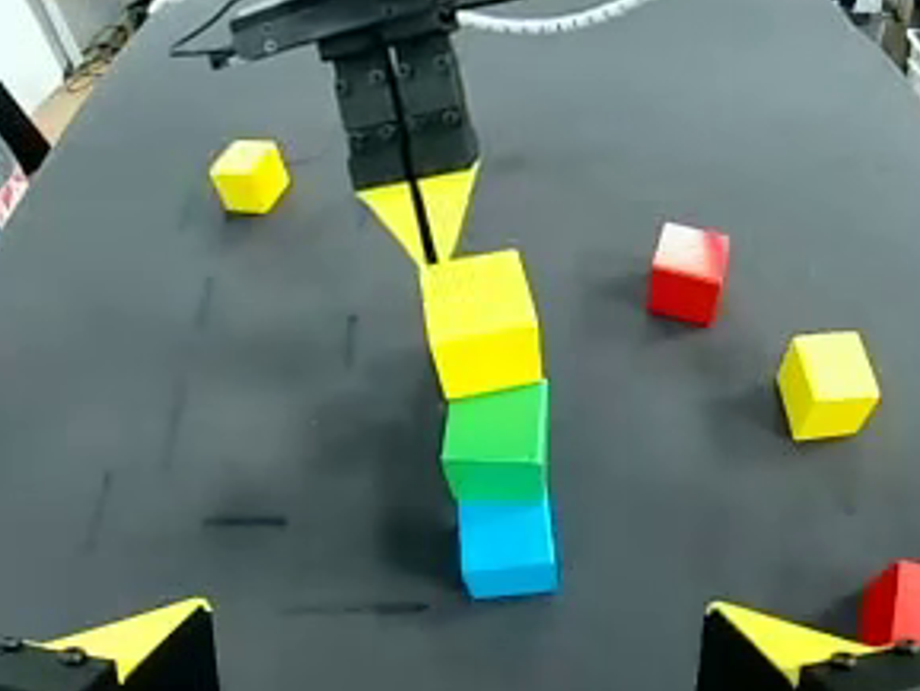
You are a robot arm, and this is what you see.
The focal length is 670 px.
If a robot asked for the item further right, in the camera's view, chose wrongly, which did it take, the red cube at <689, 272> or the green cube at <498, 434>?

The green cube.

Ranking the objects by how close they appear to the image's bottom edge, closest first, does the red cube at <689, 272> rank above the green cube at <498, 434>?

No.

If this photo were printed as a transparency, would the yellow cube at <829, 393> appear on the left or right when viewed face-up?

Right.

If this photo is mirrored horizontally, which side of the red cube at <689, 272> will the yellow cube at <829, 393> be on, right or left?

Left.

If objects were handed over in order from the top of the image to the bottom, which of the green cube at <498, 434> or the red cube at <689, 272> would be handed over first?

The red cube.

